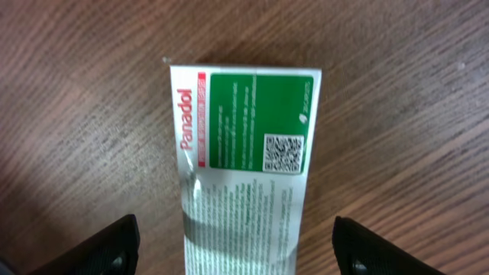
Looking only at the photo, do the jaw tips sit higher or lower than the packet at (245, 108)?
lower
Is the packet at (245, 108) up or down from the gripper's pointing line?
up
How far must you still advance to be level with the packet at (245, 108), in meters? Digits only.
0.008
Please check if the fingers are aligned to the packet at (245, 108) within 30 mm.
no
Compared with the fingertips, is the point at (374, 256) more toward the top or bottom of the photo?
bottom
